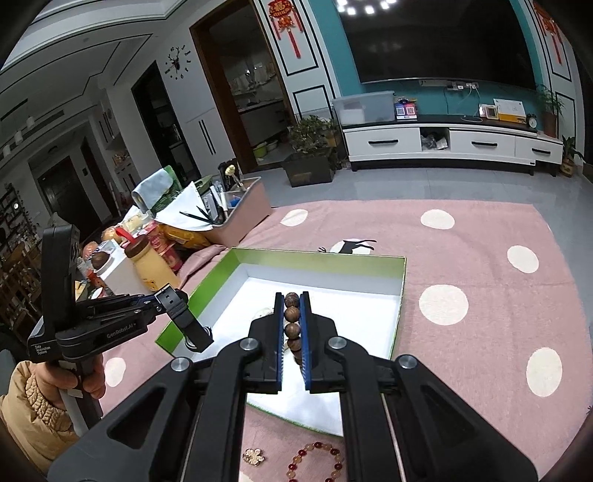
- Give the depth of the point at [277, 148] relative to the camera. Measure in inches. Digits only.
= 135.2
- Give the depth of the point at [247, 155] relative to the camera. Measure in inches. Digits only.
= 108.8
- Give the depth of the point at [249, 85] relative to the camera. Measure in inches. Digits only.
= 136.6
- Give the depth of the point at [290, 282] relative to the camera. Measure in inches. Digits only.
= 14.6
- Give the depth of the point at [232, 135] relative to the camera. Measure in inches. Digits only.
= 97.8
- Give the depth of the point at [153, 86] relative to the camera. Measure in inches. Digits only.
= 104.3
